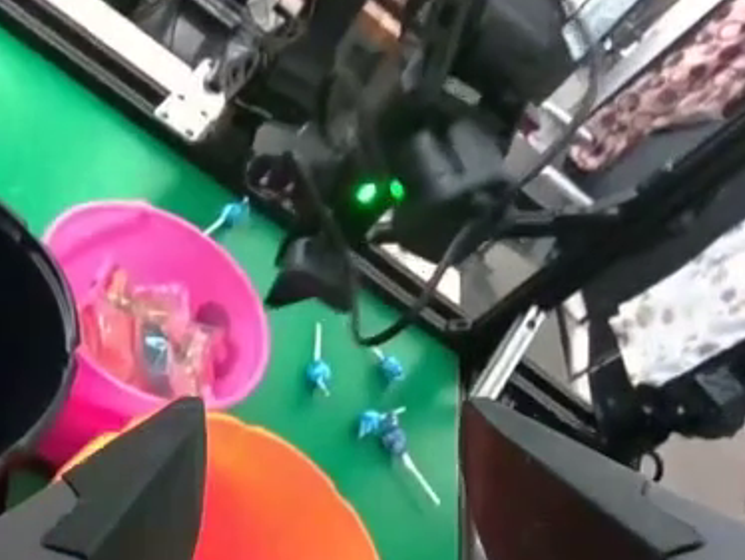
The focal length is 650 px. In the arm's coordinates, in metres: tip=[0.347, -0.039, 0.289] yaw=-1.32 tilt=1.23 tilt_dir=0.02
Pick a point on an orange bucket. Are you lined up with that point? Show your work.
Orange bucket: pixel (285, 549)
Where the gripper would land if lowered vertically: below the picture
Offset right in the picture: about 0.121 m
Offset up in the picture: about 0.099 m
Picture right, in the arm's axes = (cos(yaw), sin(yaw)) = (cos(-1.32), sin(-1.32)) = (0.248, -0.969)
Picture up, in the arm's axes = (-sin(yaw), cos(yaw)) = (0.969, 0.248)
Move = offset right * picture right + offset up * picture up = 0.121 * (0.248, -0.969) + 0.099 * (0.969, 0.248) = (0.126, -0.093) m
Target = tip + move = (0.347, -0.039) + (0.126, -0.093) = (0.473, -0.132) m
Distance to move = sqrt(0.126^2 + (-0.093)^2) = 0.157 m
Lined up (within 0.02 m)? 0.157 >= 0.02, so no
